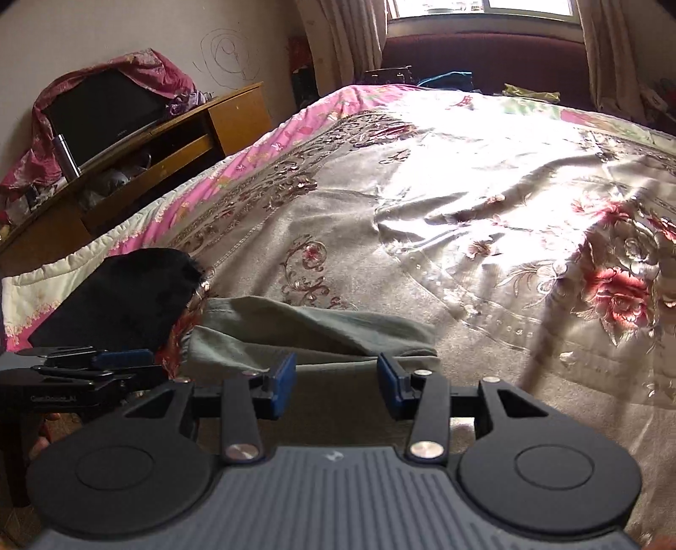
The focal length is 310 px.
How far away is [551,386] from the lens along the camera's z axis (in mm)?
186

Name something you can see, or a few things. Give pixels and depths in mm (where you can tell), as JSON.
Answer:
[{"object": "wooden stand", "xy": [177, 139], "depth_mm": 1094}, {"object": "pants", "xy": [304, 334]}, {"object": "dark garment", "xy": [122, 300], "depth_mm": 334}]

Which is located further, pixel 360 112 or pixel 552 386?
pixel 360 112

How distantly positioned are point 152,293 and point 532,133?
0.77m

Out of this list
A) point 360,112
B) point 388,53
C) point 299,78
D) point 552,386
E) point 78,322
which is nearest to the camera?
point 552,386

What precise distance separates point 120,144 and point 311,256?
1.32m

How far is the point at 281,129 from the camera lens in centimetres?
89.2

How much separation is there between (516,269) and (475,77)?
1867 mm

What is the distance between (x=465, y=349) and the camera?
232mm

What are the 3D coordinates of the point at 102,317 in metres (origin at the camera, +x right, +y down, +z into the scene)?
(-0.290, 0.042, 0.318)

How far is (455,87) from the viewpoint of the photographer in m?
1.37

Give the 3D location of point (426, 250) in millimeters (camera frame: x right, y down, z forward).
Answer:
(100, -36, 325)

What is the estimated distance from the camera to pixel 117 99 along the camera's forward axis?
100.4cm

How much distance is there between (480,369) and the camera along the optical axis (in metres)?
0.21

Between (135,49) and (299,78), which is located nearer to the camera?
(135,49)

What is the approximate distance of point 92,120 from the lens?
94.1 centimetres

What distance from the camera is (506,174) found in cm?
41.7

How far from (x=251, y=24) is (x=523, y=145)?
207.9 centimetres
